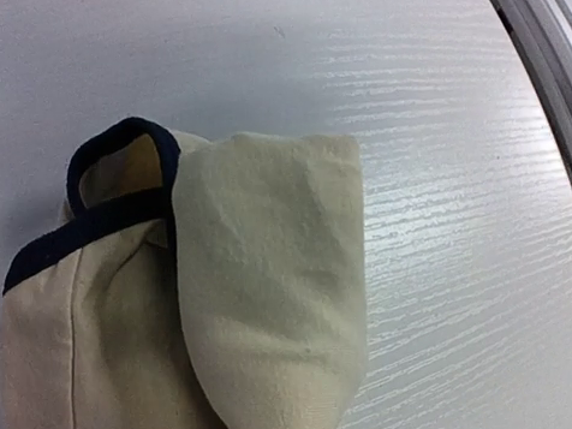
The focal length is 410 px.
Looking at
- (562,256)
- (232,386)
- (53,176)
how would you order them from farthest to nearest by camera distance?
1. (562,256)
2. (53,176)
3. (232,386)

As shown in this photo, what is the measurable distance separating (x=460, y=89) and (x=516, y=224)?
0.06 metres

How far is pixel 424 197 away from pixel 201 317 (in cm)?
8.6

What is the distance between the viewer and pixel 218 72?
0.411 feet

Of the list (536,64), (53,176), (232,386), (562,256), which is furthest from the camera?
(536,64)

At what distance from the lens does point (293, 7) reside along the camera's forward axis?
0.14m

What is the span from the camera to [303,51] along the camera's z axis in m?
0.13

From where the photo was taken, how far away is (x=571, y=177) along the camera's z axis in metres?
0.15

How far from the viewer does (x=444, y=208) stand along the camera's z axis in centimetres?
12.9

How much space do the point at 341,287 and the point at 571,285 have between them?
11.9 centimetres

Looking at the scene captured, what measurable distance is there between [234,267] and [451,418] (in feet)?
0.30

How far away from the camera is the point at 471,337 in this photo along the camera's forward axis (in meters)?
0.12

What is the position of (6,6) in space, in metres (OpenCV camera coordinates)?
(-0.107, -0.081, 0.118)

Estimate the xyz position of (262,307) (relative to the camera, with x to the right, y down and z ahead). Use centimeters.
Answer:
(-0.4, 1.6, 7.2)

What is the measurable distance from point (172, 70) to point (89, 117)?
3.0 centimetres

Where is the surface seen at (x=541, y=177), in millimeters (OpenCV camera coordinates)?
(102, -16, 141)

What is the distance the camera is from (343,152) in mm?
78

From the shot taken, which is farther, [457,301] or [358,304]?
[457,301]

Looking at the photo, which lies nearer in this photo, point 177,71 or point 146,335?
point 146,335

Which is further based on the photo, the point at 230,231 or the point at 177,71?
the point at 177,71

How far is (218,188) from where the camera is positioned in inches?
2.98

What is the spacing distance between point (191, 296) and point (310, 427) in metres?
0.03

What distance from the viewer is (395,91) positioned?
0.446 feet
